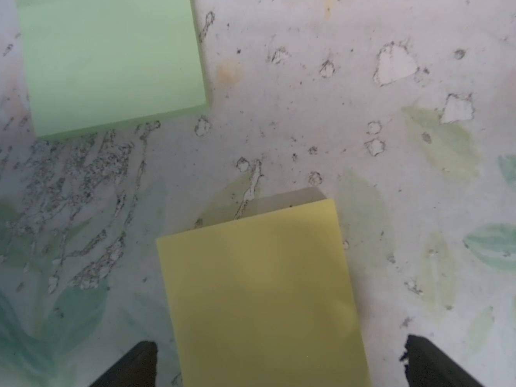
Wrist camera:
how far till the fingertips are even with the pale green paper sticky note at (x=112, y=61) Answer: 6.9 centimetres
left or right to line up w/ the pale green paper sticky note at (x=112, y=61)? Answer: left
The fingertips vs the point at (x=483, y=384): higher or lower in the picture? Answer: higher
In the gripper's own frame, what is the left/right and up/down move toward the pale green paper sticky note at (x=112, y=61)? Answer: left 7.7 centimetres, then up 8.6 centimetres
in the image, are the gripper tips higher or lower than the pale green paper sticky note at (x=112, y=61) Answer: lower
